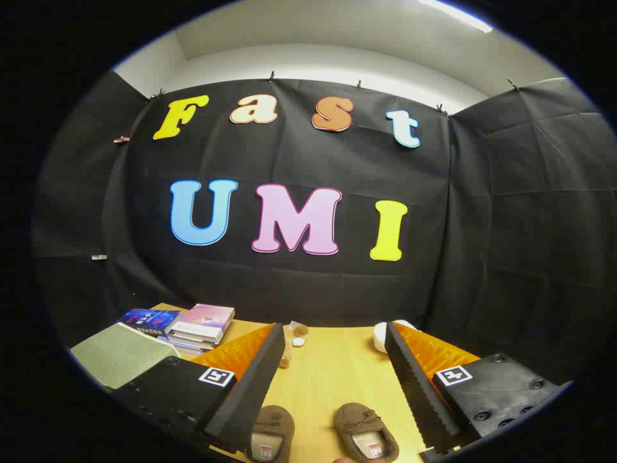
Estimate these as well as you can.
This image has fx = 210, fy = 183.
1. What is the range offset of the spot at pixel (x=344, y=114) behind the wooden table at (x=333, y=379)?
Approx. 0.458 m.
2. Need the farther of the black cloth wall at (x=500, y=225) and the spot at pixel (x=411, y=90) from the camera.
The spot at pixel (x=411, y=90).
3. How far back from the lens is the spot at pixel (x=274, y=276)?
Approx. 0.853 m.
